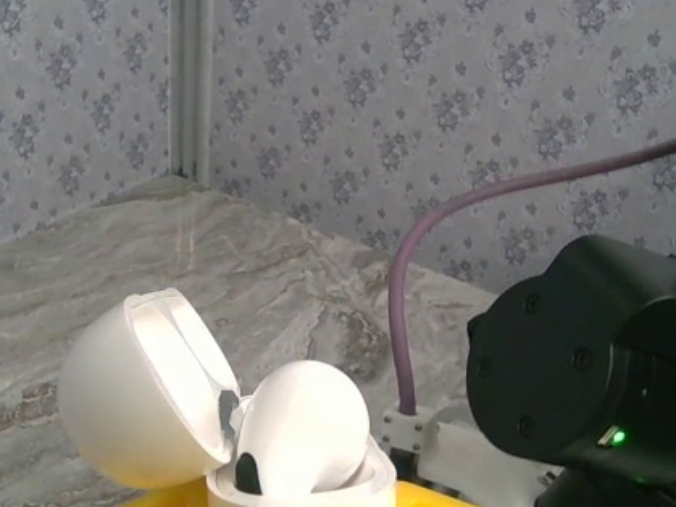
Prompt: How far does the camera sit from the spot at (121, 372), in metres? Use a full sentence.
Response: Looking through the camera, the spot at (121, 372) is about 0.068 m away.

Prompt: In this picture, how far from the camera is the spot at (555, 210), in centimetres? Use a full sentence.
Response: The camera sees the spot at (555, 210) at a depth of 72.2 cm.

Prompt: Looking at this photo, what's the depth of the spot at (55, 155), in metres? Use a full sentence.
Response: Seen from the camera, the spot at (55, 155) lies at a depth of 0.713 m.

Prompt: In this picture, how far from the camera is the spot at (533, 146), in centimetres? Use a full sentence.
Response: In camera coordinates, the spot at (533, 146) has a depth of 70.7 cm.

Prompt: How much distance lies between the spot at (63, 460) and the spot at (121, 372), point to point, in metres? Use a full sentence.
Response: The direct distance between the spot at (63, 460) and the spot at (121, 372) works out to 0.415 m.

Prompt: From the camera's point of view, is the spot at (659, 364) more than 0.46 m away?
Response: No.

